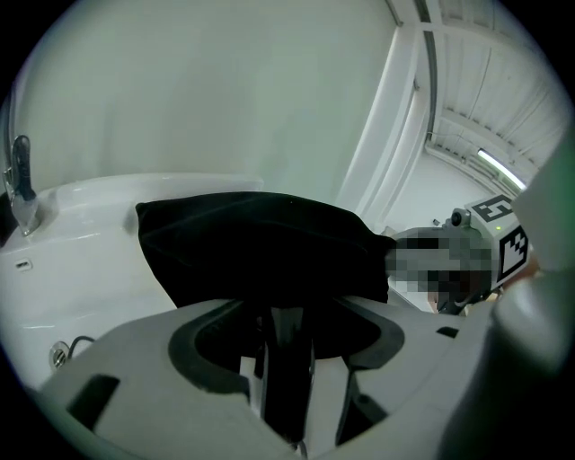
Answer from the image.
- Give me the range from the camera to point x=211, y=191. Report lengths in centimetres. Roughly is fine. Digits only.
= 26
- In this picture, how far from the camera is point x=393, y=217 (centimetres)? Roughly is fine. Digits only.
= 237
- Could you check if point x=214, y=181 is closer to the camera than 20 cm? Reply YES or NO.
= NO
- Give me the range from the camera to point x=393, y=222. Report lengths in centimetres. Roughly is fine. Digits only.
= 241
